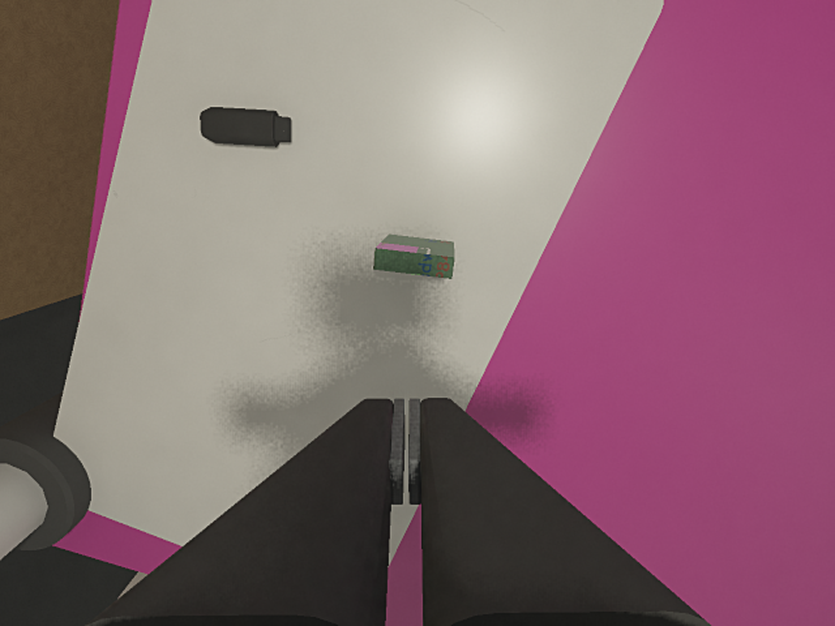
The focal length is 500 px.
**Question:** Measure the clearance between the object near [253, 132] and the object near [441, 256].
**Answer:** 0.076 meters

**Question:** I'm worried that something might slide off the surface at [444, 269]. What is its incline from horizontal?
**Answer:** 1°

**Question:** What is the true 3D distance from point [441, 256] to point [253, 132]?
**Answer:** 0.129 meters

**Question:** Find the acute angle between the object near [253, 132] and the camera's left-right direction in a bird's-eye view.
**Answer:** 4°

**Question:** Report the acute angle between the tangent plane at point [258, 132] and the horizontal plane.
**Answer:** 3°

